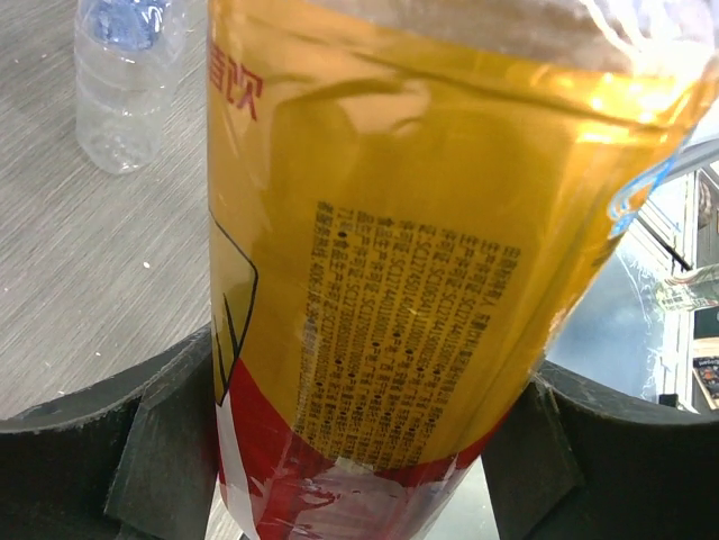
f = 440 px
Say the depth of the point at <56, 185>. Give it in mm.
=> Somewhere near 354 millimeters.
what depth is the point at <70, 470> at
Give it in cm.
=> Looks like 6 centimeters.
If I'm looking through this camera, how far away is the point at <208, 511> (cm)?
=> Somewhere near 12 centimeters.
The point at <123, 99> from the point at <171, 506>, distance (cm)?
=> Straight line: 32 centimeters.
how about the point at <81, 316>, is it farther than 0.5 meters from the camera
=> No
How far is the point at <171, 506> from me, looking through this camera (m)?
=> I'd say 0.09 meters.
